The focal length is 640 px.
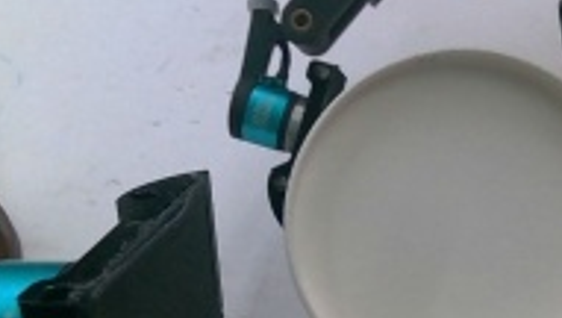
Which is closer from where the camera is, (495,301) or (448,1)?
(495,301)

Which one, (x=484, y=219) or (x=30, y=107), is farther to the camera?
(x=30, y=107)

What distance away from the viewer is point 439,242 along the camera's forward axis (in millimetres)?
105

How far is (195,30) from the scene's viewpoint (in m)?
0.40

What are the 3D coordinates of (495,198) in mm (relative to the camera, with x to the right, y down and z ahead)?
(34, 6, 96)

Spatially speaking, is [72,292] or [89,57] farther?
[89,57]

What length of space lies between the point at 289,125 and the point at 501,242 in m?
0.07

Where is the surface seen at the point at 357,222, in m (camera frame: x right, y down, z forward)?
(0.014, 0.012, 0.115)

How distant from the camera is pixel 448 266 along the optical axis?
0.11 meters

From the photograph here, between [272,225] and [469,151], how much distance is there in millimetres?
201

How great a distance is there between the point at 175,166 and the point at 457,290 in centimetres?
22.6

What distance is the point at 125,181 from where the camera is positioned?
31.7 centimetres

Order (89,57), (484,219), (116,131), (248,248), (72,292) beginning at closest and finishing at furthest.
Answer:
(72,292), (484,219), (248,248), (116,131), (89,57)

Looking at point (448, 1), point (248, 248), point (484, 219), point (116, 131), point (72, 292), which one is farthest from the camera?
point (448, 1)

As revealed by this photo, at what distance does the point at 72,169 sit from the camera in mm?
324

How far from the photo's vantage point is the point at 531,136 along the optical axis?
0.10 metres

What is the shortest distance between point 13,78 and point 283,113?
261 mm

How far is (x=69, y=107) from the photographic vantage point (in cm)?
35.5

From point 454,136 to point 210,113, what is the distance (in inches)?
10.22

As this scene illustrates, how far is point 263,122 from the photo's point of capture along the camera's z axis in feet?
0.52

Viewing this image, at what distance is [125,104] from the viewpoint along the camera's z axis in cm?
35.7

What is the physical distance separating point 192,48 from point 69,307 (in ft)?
1.08

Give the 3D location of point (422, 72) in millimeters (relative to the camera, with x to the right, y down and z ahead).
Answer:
(22, -14, 100)
